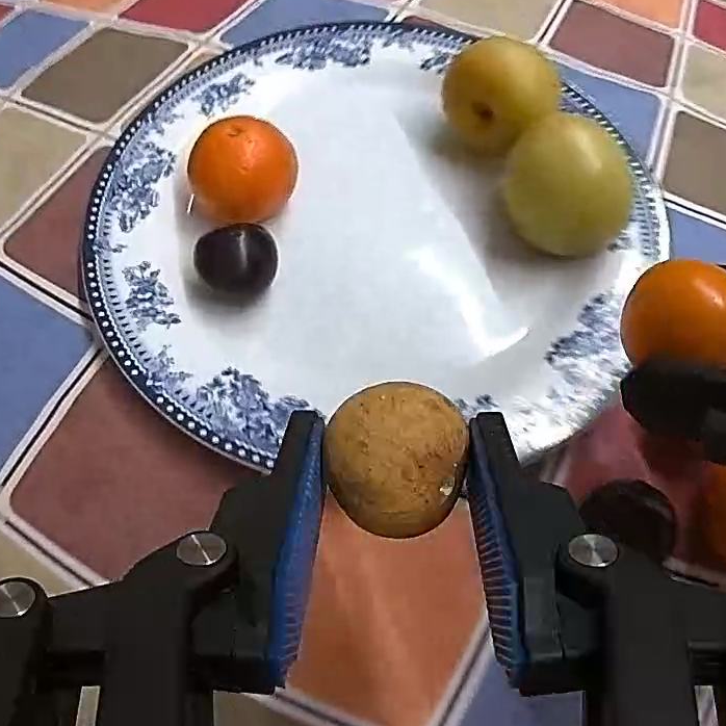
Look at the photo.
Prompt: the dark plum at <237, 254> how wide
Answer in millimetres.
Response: About 27mm

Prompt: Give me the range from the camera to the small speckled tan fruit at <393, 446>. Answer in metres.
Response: About 0.107m

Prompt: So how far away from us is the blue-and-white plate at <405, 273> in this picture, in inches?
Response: About 8.8in

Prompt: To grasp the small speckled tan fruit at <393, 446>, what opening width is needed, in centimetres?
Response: About 2.5cm

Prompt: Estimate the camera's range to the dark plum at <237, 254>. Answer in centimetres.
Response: About 20.0cm

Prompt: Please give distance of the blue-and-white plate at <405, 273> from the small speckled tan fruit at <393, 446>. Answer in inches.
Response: About 4.7in

